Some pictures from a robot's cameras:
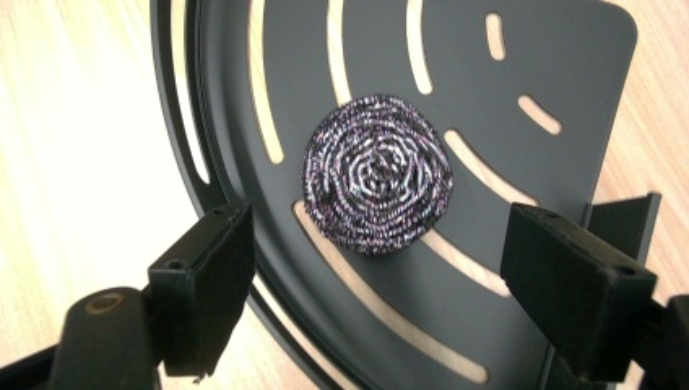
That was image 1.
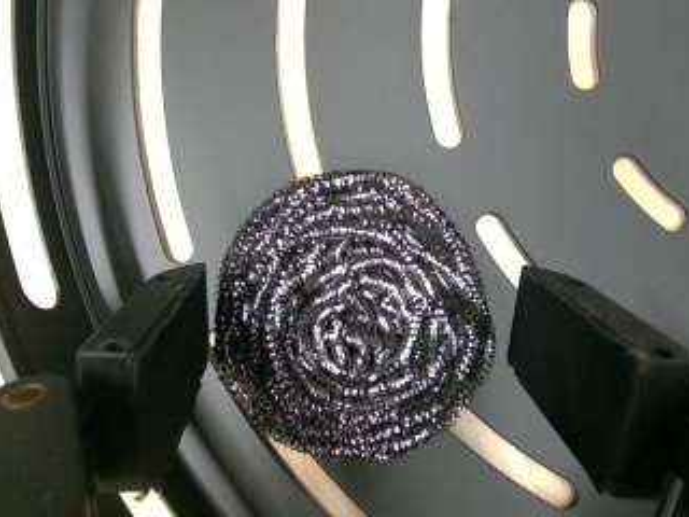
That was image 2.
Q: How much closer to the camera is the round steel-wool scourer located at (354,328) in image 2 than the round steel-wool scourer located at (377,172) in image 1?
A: 3.9 cm
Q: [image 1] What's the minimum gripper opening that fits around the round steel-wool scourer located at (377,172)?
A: 5.7 cm
